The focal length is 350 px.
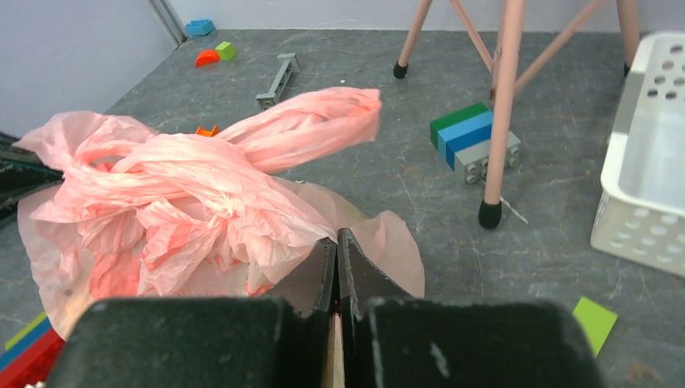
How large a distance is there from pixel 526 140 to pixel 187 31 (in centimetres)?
77.0

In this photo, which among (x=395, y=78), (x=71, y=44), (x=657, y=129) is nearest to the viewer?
(x=657, y=129)

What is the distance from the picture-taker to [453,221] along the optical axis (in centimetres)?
34.7

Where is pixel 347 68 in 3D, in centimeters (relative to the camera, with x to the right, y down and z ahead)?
(1.1, -20.5, 56.1)

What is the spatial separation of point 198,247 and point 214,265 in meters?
0.013

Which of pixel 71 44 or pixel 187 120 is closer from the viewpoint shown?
pixel 187 120

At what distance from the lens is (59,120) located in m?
0.212

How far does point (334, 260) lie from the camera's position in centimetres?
10.7

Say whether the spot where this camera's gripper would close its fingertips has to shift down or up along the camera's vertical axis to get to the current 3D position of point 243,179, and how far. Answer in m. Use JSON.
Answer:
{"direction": "up", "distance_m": 0.024}

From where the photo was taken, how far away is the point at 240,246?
0.160m

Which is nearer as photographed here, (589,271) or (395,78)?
(589,271)

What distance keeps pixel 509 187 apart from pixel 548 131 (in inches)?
3.65

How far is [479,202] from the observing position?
35.4 centimetres

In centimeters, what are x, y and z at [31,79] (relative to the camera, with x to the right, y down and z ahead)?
(-56.6, -21.2, 63.3)

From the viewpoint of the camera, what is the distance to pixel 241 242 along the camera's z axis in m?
0.160

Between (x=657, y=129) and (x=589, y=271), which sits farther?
(x=657, y=129)

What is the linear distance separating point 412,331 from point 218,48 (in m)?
0.747

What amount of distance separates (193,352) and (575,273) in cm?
33.8

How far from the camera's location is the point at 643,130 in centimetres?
35.4

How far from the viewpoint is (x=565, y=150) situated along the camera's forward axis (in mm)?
367

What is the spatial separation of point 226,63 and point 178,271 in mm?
597

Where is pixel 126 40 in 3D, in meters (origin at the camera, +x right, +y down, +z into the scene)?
(-0.470, -0.339, 0.758)

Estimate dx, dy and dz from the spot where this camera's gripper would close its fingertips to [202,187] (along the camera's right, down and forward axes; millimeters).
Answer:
(-66, -21, 18)

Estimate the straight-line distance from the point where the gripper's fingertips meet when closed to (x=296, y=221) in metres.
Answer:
0.019

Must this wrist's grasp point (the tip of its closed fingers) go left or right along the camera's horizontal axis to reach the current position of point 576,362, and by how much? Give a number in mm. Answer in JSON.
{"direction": "right", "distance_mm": 22}

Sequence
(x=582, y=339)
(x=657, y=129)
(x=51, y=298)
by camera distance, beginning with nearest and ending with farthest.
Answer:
(x=582, y=339) < (x=51, y=298) < (x=657, y=129)

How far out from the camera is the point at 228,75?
0.646 metres
